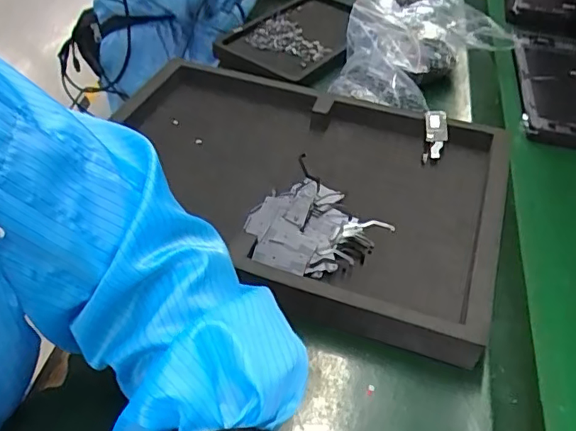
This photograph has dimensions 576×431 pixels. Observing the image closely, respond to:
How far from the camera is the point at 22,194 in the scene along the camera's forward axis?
258 mm

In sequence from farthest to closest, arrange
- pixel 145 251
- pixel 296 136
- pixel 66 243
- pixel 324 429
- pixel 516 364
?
1. pixel 296 136
2. pixel 516 364
3. pixel 324 429
4. pixel 145 251
5. pixel 66 243

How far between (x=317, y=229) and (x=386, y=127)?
19.4cm

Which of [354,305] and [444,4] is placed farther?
[444,4]

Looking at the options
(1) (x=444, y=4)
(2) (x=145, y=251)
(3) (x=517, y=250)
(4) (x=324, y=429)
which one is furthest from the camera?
(1) (x=444, y=4)

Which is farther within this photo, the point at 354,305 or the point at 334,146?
the point at 334,146

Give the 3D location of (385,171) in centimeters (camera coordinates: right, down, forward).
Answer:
(10.8, -4.9, 59.1)

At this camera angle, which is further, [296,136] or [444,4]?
[444,4]

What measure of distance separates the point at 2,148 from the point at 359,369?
1.001 ft

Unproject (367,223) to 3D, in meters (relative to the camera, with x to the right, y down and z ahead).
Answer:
(0.077, 0.008, 0.519)

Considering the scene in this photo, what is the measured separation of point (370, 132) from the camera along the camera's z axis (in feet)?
2.04

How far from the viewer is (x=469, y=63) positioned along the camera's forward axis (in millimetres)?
770

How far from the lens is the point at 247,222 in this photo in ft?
1.71

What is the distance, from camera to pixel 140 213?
30.3 cm

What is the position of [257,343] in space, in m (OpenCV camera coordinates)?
(-0.017, 0.070, 0.293)

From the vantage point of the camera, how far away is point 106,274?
297 millimetres

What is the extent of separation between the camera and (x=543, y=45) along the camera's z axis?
0.85 metres

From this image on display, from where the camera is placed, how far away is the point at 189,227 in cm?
33.8

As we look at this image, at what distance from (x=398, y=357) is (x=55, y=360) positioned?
27.6 centimetres

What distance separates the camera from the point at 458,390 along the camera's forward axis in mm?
422

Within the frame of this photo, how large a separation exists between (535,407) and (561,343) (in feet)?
0.28

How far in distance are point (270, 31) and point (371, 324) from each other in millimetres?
506

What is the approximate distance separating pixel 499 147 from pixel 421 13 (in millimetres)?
281
